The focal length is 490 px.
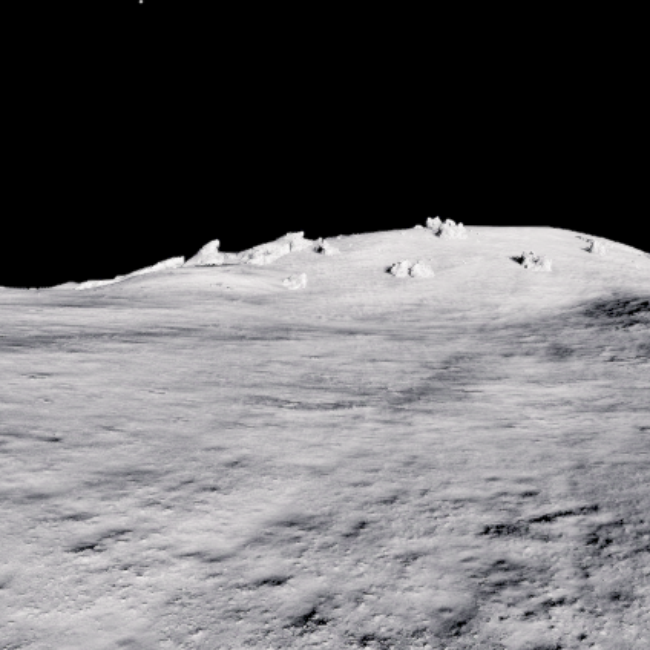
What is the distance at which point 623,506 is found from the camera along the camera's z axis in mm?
9993

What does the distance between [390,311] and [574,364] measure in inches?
1401

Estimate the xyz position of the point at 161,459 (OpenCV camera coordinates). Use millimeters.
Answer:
(-3963, 3339, 12228)

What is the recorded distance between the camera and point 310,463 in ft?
41.1

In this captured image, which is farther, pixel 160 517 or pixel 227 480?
pixel 227 480

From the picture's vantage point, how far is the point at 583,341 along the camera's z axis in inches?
1447

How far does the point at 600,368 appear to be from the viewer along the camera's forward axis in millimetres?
25966

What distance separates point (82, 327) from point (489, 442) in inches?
1034

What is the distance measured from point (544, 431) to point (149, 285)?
59491 mm

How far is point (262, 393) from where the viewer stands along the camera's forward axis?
18825mm

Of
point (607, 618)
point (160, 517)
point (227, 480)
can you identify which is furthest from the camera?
point (227, 480)

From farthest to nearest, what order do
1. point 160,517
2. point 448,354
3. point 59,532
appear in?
point 448,354
point 160,517
point 59,532

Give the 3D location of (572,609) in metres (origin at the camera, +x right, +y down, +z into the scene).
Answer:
(3.76, 4.33, 6.76)

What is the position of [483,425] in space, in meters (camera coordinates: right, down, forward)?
(5.45, 3.46, 16.09)

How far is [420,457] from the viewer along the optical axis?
516 inches

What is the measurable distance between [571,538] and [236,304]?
50.2m

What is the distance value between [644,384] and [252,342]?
2131 centimetres

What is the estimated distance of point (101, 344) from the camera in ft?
84.6

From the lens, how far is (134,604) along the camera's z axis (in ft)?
23.4

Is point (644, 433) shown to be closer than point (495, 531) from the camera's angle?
No

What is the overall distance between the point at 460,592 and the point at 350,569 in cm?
186

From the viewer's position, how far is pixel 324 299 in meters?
67.6

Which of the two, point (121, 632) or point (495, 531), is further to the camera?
point (495, 531)
